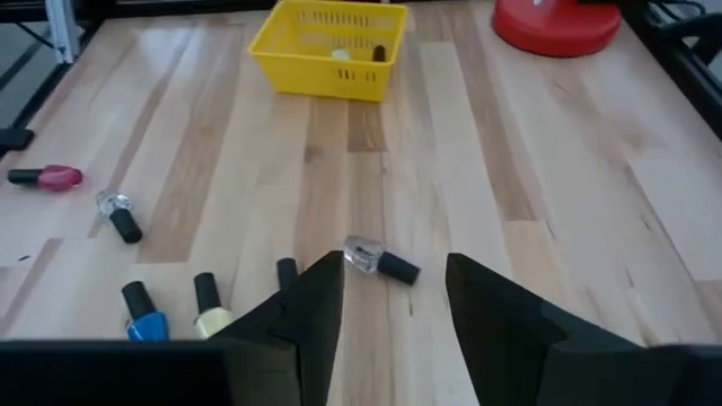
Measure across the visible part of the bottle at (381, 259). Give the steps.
True span ≈ 6.2 cm
Edge pixels: (344, 249), (419, 270)
Span in the image = sqrt((419 - 344)^2 + (270 - 249)^2) = 78 px
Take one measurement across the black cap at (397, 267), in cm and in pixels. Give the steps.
True span ≈ 3.1 cm
Edge pixels: (380, 260), (417, 276)
Span in the image = sqrt((417 - 380)^2 + (276 - 260)^2) = 40 px
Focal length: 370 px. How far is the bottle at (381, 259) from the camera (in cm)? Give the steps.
Depth = focal length * true span / span in the image = 370 * 6.2 / 78 = 29.4 cm
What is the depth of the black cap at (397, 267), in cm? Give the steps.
Depth = focal length * true span / span in the image = 370 * 3.1 / 40 = 28.7 cm
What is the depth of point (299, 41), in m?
0.46
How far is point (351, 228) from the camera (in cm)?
31.3
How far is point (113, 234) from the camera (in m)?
0.32
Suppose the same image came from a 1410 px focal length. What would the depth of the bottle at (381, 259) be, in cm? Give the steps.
Depth = focal length * true span / span in the image = 1410 * 6.2 / 78 = 112.1 cm
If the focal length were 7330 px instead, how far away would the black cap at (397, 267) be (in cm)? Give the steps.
Depth = focal length * true span / span in the image = 7330 * 3.1 / 40 = 568.1 cm
